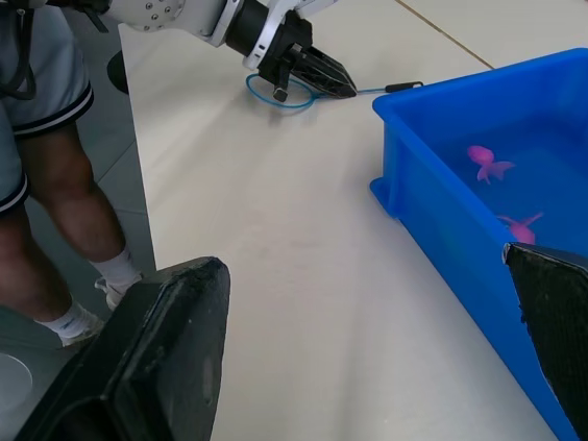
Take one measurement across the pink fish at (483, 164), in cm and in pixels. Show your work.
True size ≈ 3.2 cm
Edges: (468, 155), (502, 176)
Size in pixels = sqrt((502 - 468)^2 + (176 - 155)^2) = 40 px
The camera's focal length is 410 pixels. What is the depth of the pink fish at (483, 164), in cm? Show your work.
Depth = focal length * true size / size in pixels = 410 * 3.2 / 40 = 32.8 cm
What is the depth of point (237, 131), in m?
0.400
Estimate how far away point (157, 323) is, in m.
0.062
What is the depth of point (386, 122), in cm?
26.0
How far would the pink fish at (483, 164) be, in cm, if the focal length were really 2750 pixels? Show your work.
Depth = focal length * true size / size in pixels = 2750 * 3.2 / 40 = 220.0 cm
